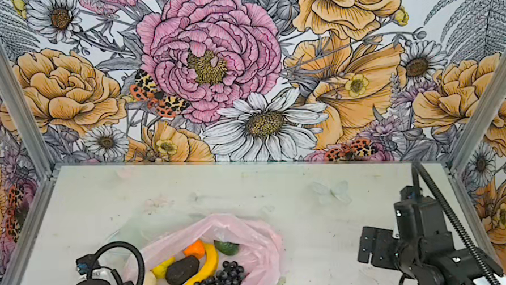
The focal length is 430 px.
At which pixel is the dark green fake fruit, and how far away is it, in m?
(230, 248), 1.011 m
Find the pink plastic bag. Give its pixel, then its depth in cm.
(264, 259), 95.7 cm
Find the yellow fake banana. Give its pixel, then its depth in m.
(212, 255), 1.018 m
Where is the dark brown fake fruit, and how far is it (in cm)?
(180, 270), 96.5 cm
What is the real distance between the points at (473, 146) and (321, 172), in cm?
42.1
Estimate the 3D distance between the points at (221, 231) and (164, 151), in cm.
36.9
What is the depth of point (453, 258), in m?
0.574
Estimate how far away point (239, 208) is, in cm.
114.4
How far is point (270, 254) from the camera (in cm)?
94.5
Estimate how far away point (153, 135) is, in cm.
120.2
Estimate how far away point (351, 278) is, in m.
1.010
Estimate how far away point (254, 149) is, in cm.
124.6
